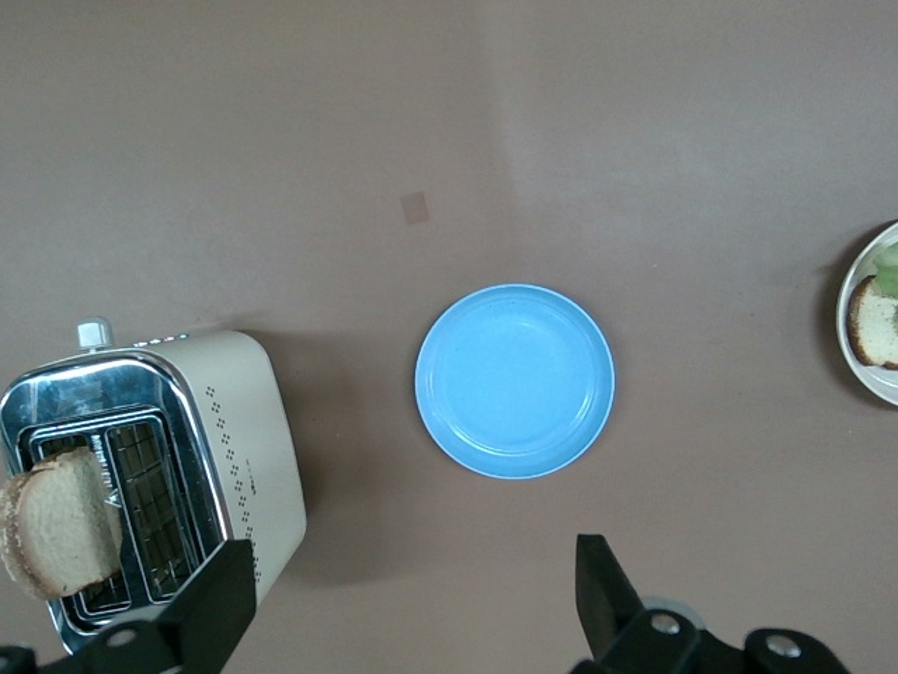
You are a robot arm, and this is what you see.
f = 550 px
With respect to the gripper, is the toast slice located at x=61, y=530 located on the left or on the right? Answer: Left.
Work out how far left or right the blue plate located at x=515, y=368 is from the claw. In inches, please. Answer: 2.9 in right.
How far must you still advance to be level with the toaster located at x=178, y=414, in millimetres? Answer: Approx. 228 mm.
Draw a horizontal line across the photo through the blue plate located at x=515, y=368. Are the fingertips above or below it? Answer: Below.
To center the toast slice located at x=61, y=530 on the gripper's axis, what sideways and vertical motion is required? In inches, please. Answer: 10.7 in left, then 3.6 in down.
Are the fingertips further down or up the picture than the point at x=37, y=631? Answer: Up.
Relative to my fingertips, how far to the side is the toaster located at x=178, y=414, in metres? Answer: 0.189 m left.
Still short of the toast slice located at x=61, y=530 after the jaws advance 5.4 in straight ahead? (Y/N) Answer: Y.
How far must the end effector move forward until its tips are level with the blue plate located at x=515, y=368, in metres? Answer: Approx. 0.394 m.
